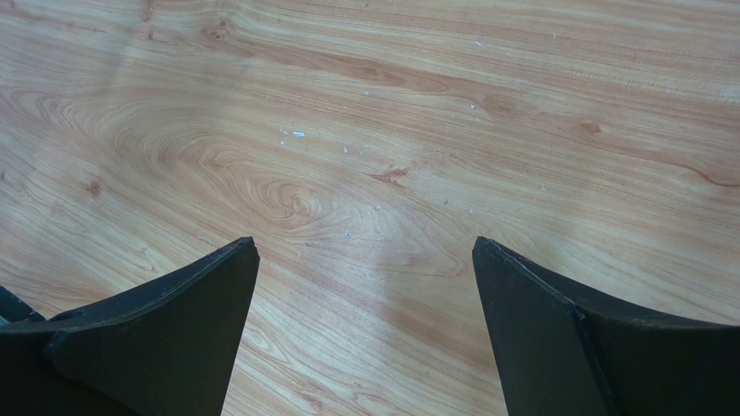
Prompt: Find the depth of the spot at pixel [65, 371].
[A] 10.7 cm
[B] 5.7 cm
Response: [B]

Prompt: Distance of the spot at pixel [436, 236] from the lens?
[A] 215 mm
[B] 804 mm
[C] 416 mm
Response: [A]

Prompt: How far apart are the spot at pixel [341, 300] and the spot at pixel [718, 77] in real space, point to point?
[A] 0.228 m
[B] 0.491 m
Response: [A]

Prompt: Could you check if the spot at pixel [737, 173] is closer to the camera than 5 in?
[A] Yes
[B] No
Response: [B]

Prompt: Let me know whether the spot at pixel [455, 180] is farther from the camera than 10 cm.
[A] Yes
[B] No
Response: [A]

